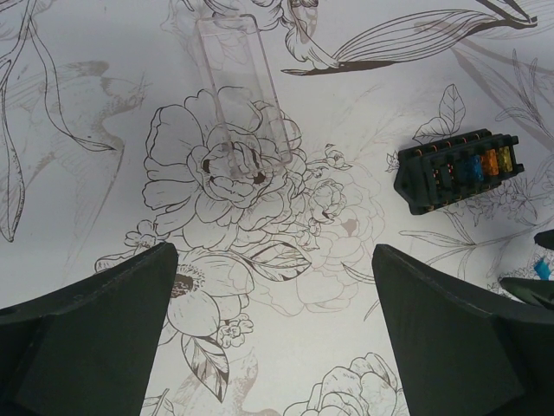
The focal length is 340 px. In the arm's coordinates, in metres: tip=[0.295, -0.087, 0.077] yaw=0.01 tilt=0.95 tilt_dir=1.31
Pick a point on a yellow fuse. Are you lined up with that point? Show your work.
Yellow fuse: pixel (505, 158)
Spot straight below the gripper: (228, 239)
Gap right in the image ≈ 0.207 m
Gap up in the image ≈ 0.058 m
Image right, in the arm's axes = (cos(yaw), sin(yaw)) = (cos(0.01), sin(0.01)) = (1.000, 0.010)
Image up, in the arm's axes = (-sin(yaw), cos(yaw)) = (-0.010, 1.000)
Move = gap right * image right + gap up * image up = 0.207 * (1.000, 0.010) + 0.058 * (-0.010, 1.000) = (0.206, 0.060) m
Goal = tip + move = (0.295, -0.087) + (0.206, 0.060) = (0.501, -0.027) m
Distance to move = sqrt(0.206^2 + 0.060^2) = 0.215 m
Lined up (within 0.02 m)? 0.215 >= 0.02, so no
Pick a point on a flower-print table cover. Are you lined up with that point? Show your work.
Flower-print table cover: pixel (275, 329)
Spot straight below the gripper: (228, 239)
Gap right in the image ≈ 0.033 m
Gap up in the image ≈ -0.062 m
Image right, in the arm's axes = (cos(yaw), sin(yaw)) = (cos(0.01), sin(0.01)) = (1.000, 0.010)
Image up, in the arm's axes = (-sin(yaw), cos(yaw)) = (-0.010, 1.000)
Move = gap right * image right + gap up * image up = 0.033 * (1.000, 0.010) + (-0.062) * (-0.010, 1.000) = (0.034, -0.062) m
Goal = tip + move = (0.295, -0.087) + (0.034, -0.062) = (0.329, -0.149) m
Distance to move = sqrt(0.034^2 + (-0.062)^2) = 0.071 m
Lined up (within 0.02 m)? 0.071 >= 0.02, so no
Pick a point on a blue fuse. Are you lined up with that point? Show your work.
Blue fuse: pixel (541, 268)
Spot straight below the gripper: (228, 239)
Gap right in the image ≈ 0.303 m
Gap up in the image ≈ -0.036 m
Image right, in the arm's axes = (cos(yaw), sin(yaw)) = (cos(0.01), sin(0.01)) = (1.000, 0.010)
Image up, in the arm's axes = (-sin(yaw), cos(yaw)) = (-0.010, 1.000)
Move = gap right * image right + gap up * image up = 0.303 * (1.000, 0.010) + (-0.036) * (-0.010, 1.000) = (0.303, -0.033) m
Goal = tip + move = (0.295, -0.087) + (0.303, -0.033) = (0.598, -0.120) m
Distance to move = sqrt(0.303^2 + (-0.033)^2) = 0.305 m
Lined up (within 0.02 m)? 0.305 >= 0.02, so no
